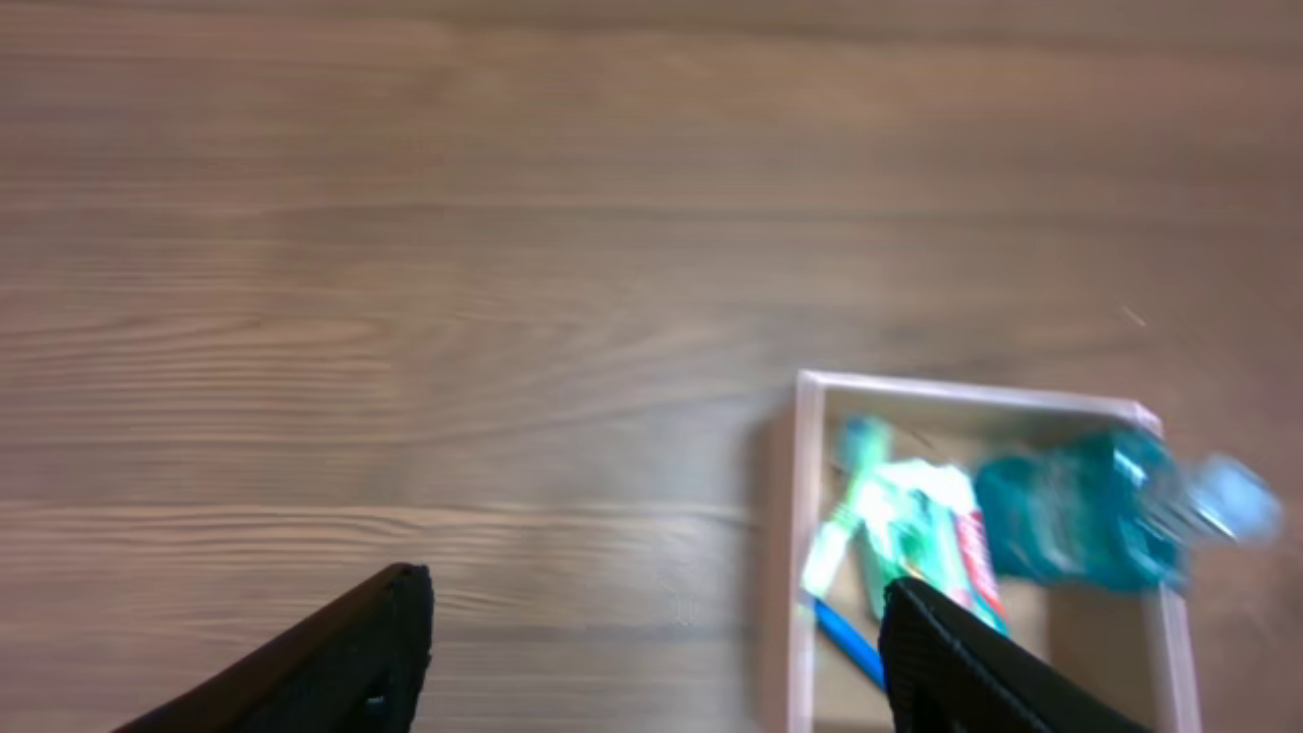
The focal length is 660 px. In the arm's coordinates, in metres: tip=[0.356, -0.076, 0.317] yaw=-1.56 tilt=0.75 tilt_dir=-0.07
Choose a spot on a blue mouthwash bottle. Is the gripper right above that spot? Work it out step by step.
Blue mouthwash bottle: pixel (1096, 510)
Where the gripper would land: (609, 576)
Error right in the picture ≈ 0.231 m
Error up in the picture ≈ 0.032 m
Picture right, in the arm's axes = (cos(yaw), sin(yaw)) = (cos(-1.56), sin(-1.56)) = (0.011, -1.000)
Picture up, in the arm's axes = (-sin(yaw), cos(yaw)) = (1.000, 0.011)
Move = error right × picture right + error up × picture up = 0.231 × (0.011, -1.000) + 0.032 × (1.000, 0.011) = (0.035, -0.231) m
Target = tip + move = (0.356, -0.076) + (0.035, -0.231) = (0.391, -0.307) m
Length of the move = √(0.035² + (-0.231)²) = 0.234 m
Lined up (within 0.02 m)? 0.234 ≥ 0.02, so no
